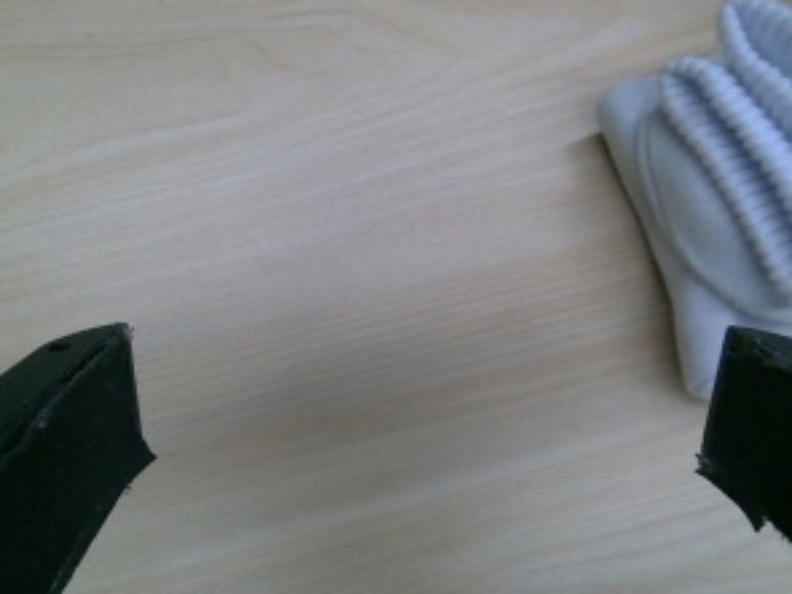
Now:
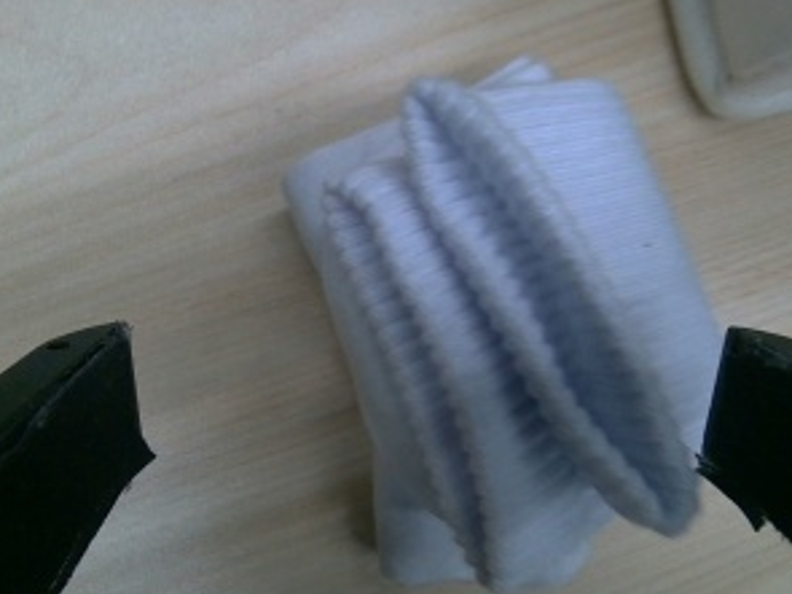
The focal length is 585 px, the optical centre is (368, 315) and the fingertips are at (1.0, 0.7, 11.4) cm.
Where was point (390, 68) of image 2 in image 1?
[650, 55]
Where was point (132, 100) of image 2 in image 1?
[483, 69]
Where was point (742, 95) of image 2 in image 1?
out of view
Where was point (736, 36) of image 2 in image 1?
out of view
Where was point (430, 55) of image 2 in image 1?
[679, 47]
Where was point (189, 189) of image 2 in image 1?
[517, 124]
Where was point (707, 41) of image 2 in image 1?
out of view
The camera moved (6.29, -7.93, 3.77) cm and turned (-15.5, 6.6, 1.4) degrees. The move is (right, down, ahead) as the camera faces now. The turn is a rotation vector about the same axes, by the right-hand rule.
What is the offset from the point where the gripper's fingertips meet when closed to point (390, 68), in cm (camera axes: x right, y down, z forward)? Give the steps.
Match in image 1: (650, 55)
Lens distortion: small
Without the rotation = (650, 55) rotated by (15.5, -6.6, -1.4) degrees = (603, -153)
Parallax in y = -153 − 68 = -221 px
Pixels from centre = -153 − 315 = -468 px
Depth = (focal length × move down − pixels from centre × move ahead) / parallax = (585 × (-7.93) − (-468) × 3.77) / (-221) = (-4639.05 − (-1764.36)) / (-221) = -2874.69 / (-221) = 13.0 cm
Right of the camera = (x − centre x) × depth / focal length = (390 − 368) × 13.0 / 585 = 0.5 cm
Down from the camera = (y − centre y) × depth / focal length = (68 − 315) × 13.0 / 585 = -5.5 cm
From the fingertips = (right, down, depth) − fingertips = (0.5, -5.5, 13.0) − (1.0, 0.7, 11.4) = (-0.5, -6.2, 1.6) cm
Between the fingers? no
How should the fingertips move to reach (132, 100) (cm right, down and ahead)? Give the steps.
Match in image 1: (483, 69)
Lens distortion: small
Without the rotation = (483, 69) rotated by (15.5, -6.6, -1.4) degrees = (419, -143)
Parallax in x = 419 − 132 = 287 px
Pixels from centre = 419 − 368 = 51 px
Depth = (focal length × move right − pixels from centre × move ahead) / parallax = (585 × 6.29 − 51 × 3.77) / 287 = (3679.65 − 192.27) / 287 = 3487.38 / 287 = 12.2 cm
Right of the camera = (x − centre x) × depth / focal length = (132 − 368) × 12.2 / 585 = -4.9 cm
Down from the camera = (y − centre y) × depth / focal length = (100 − 315) × 12.2 / 585 = -4.5 cm
From the fingertips = (right, down, depth) − fingertips = (-4.9, -4.5, 12.2) − (1.0, 0.7, 11.4) = (-5.9, -5.2, 0.8) cm
Between the fingers? no
